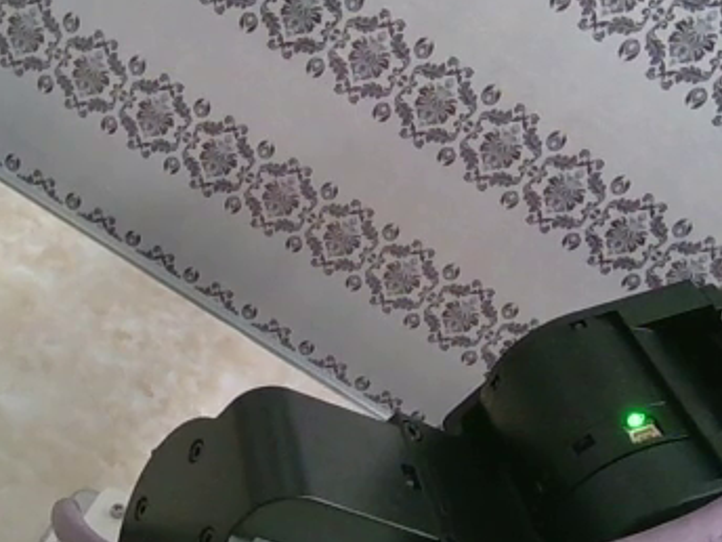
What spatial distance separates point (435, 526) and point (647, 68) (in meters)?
0.483

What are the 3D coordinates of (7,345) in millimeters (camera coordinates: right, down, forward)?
(-212, 44, 481)

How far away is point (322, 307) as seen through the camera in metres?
0.716

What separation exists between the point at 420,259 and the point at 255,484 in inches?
20.10

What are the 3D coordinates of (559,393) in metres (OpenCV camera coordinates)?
(0.055, 0.034, 0.230)

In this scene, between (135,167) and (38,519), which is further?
(135,167)

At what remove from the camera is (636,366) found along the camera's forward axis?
23.0cm

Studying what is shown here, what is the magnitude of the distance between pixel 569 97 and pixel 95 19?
14.26 inches

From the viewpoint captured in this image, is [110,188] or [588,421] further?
[110,188]

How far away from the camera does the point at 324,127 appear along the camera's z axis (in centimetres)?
65.2

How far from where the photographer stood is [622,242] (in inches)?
25.85

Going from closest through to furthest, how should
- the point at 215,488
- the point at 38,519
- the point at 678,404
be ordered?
the point at 215,488 < the point at 678,404 < the point at 38,519

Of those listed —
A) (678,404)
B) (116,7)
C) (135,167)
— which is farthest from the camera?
(135,167)

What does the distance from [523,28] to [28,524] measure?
0.458 m

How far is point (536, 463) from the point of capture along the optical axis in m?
0.226

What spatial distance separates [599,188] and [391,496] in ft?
1.599

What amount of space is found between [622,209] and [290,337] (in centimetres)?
29.4

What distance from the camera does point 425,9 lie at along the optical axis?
607mm

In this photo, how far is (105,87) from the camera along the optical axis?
66.3cm

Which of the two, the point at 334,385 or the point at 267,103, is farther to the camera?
the point at 334,385

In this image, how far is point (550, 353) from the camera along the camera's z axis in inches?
9.43

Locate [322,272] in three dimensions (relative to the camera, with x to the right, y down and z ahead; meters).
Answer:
(-0.033, 0.002, 0.703)

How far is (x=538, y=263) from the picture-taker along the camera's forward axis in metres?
0.673
